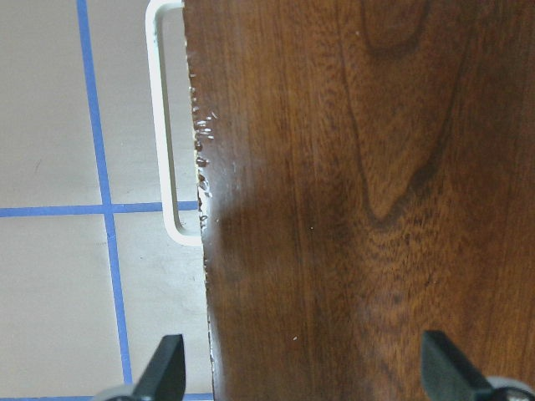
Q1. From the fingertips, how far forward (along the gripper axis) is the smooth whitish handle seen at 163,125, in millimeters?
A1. The smooth whitish handle seen at 163,125: 106mm.

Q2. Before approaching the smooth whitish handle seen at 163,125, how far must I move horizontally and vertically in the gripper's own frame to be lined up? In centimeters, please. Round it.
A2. It's 8cm left and 10cm up.

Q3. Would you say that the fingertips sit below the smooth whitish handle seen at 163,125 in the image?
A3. Yes.

